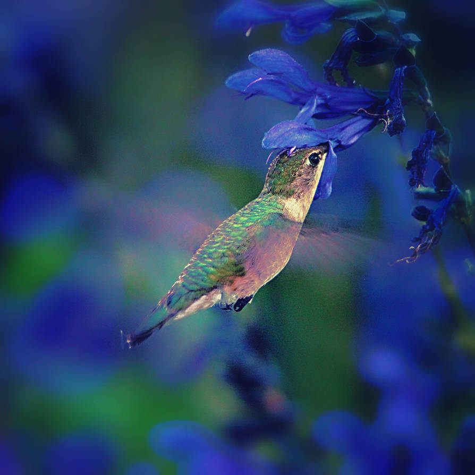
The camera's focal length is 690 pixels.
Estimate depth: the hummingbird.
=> Approx. 16.8 cm.
